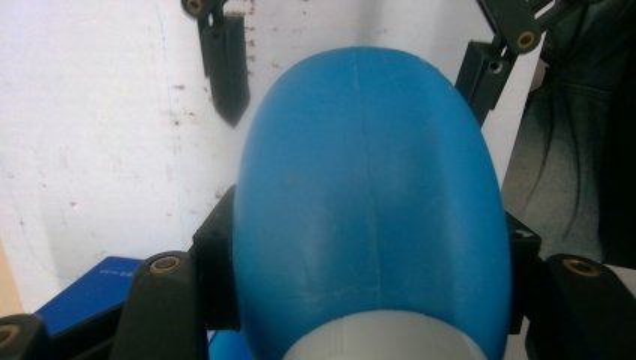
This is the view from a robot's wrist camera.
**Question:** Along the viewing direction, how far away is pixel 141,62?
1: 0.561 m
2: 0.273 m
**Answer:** 2

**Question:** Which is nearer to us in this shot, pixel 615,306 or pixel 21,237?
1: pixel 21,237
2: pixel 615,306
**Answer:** 2

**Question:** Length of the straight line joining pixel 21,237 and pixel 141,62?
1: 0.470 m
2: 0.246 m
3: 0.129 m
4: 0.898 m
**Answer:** 2

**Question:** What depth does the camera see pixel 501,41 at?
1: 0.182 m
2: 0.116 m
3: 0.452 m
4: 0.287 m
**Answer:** 2

